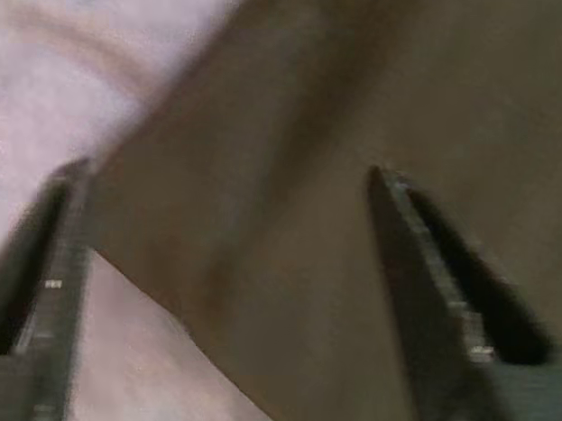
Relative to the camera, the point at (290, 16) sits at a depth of 13.2 centimeters.
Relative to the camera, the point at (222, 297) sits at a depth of 13.7 centimeters.
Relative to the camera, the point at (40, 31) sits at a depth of 13.0 centimeters.
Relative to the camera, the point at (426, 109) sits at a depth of 13.4 centimeters.
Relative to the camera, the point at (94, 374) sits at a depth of 14.2 centimeters.
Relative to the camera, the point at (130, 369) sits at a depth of 14.3 centimeters.
